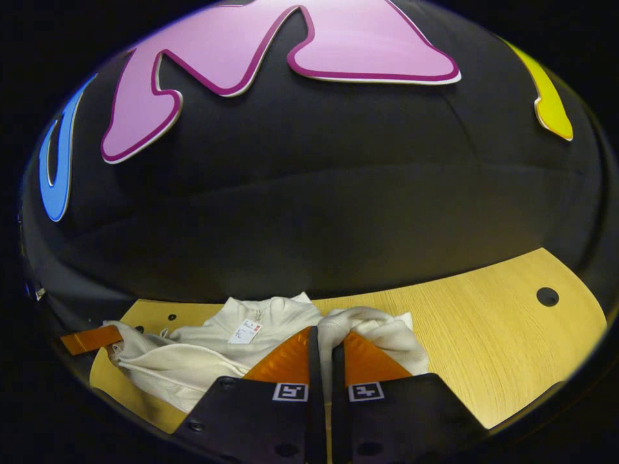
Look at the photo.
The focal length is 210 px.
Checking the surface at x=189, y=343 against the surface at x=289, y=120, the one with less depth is the surface at x=289, y=120.
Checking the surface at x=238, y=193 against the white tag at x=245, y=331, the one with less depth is the surface at x=238, y=193.
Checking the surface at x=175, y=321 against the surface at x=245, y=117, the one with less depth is the surface at x=245, y=117.
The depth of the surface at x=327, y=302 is 32 centimeters.
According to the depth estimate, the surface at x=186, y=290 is 32 centimeters from the camera.
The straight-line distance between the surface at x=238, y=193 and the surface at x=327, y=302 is 24 centimeters.
